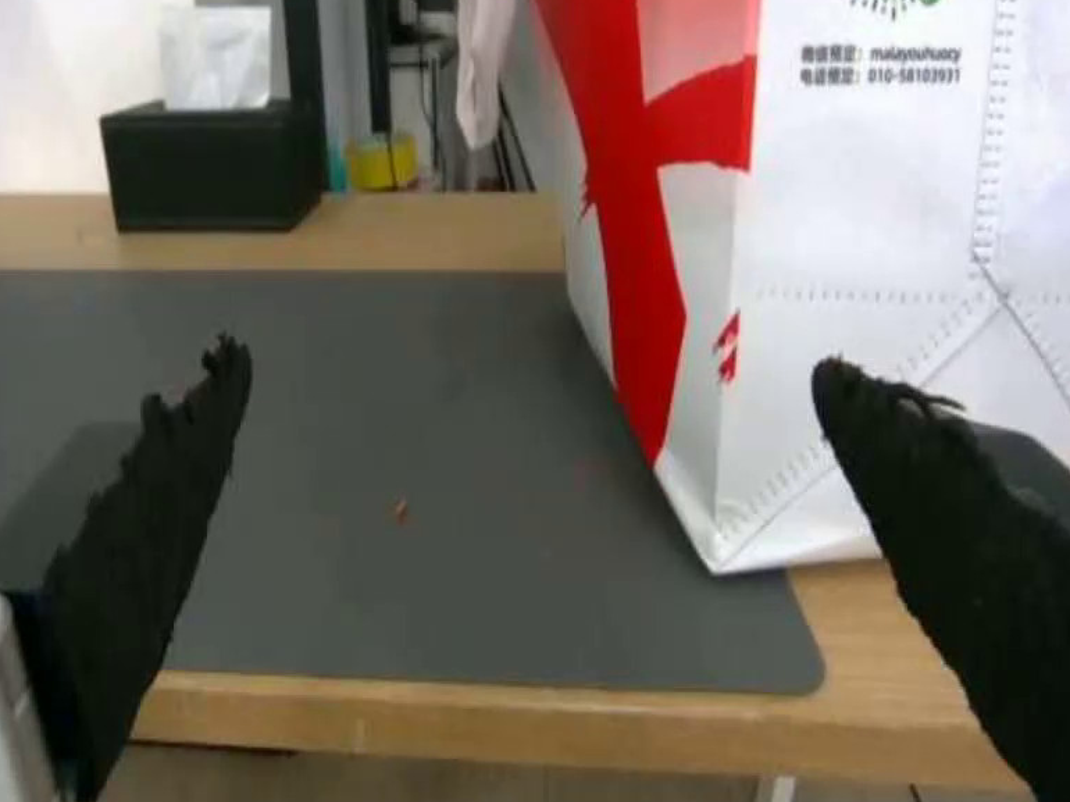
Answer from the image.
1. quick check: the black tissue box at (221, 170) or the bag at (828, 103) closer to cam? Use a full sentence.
Between the black tissue box at (221, 170) and the bag at (828, 103), the lens is nearest to the bag.
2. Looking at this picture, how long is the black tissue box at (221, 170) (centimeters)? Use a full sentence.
The object referred to as the black tissue box at (221, 170) is roughly 22.9 cm long.
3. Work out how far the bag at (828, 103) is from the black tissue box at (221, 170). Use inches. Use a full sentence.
In the real scene, the bag at (828, 103) and the black tissue box at (221, 170) are separated by 24.5 in, point to point.
